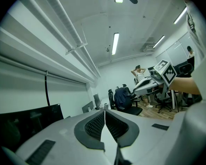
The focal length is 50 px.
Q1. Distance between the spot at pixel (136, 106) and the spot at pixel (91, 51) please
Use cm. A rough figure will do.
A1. about 312 centimetres

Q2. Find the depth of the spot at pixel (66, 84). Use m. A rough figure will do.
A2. about 1.16 metres

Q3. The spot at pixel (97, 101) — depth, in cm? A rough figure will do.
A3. about 132 centimetres

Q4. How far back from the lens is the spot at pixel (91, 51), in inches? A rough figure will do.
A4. about 101 inches

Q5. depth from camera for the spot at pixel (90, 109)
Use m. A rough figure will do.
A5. about 1.18 metres

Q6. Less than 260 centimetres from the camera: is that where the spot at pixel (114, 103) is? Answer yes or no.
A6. yes

